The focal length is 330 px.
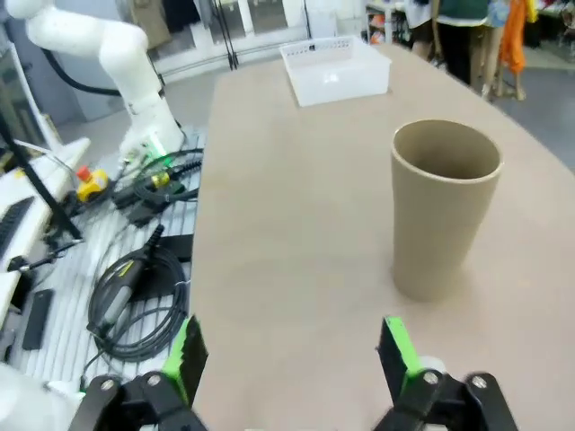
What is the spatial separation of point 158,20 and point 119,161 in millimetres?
3241

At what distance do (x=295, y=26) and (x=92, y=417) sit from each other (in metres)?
4.148

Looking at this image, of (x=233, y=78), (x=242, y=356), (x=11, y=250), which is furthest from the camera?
(x=233, y=78)

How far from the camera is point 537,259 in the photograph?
0.303 meters

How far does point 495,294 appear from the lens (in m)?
0.288

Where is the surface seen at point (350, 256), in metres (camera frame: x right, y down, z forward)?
(0.068, 0.035, 0.360)

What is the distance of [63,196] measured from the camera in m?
0.814

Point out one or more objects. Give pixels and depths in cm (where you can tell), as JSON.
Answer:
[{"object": "tan cup", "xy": [446, 206], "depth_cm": 20.3}, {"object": "basket", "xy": [333, 67]}]

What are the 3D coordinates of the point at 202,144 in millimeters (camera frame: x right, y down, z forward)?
(-250, -232, 888)

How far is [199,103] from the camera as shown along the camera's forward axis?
2906 mm

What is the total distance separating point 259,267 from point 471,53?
216.5 centimetres

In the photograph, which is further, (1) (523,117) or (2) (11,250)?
(1) (523,117)

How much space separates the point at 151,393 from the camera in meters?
0.080

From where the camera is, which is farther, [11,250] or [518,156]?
[11,250]

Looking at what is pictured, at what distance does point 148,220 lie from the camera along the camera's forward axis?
693 mm

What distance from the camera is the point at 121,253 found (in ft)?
2.089

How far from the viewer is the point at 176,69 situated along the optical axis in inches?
140.46

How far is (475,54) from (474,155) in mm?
2212
